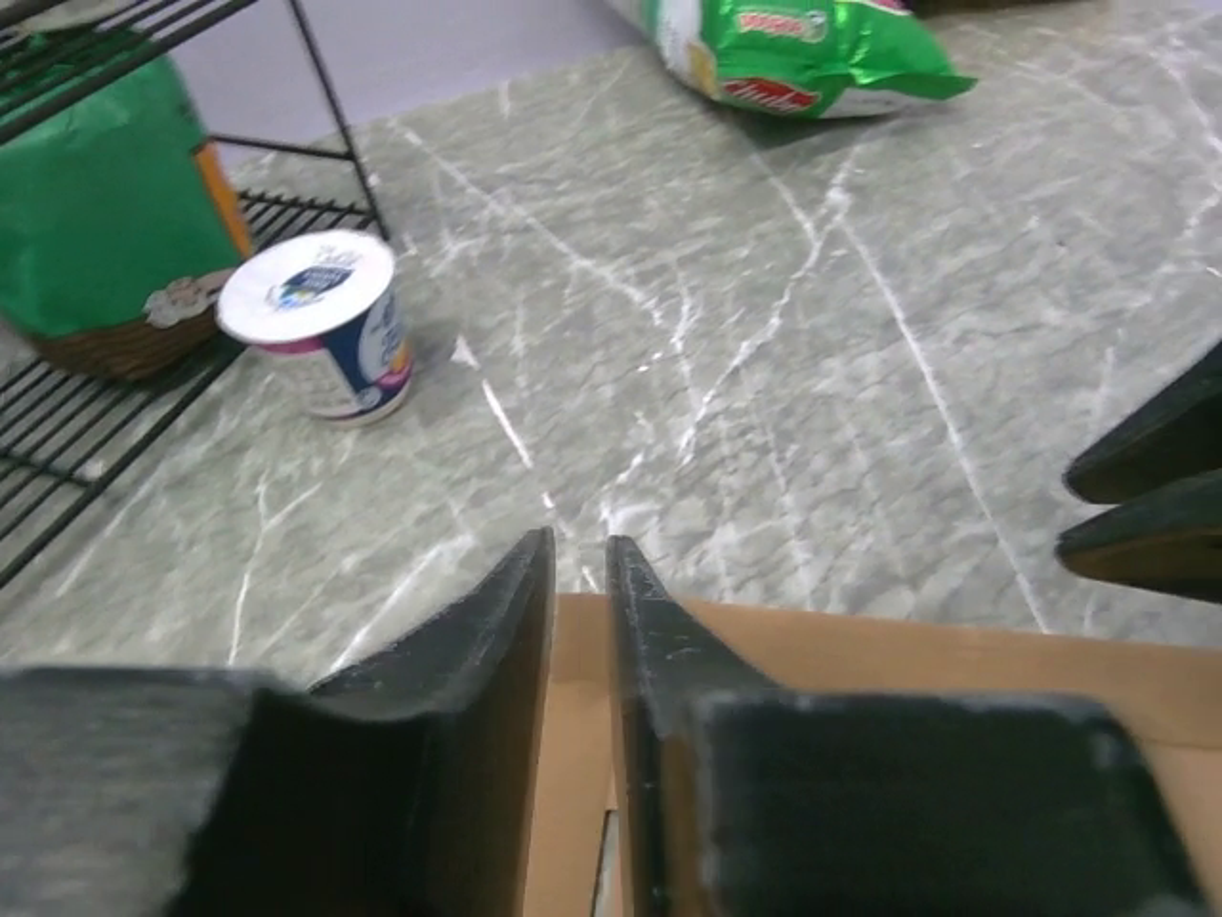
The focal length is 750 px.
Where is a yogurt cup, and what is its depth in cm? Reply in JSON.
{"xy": [312, 304], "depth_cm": 29.8}
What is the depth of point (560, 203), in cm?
44.9
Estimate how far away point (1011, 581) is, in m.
0.26
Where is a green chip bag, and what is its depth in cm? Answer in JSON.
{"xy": [795, 58], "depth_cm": 41.1}
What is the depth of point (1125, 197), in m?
0.40
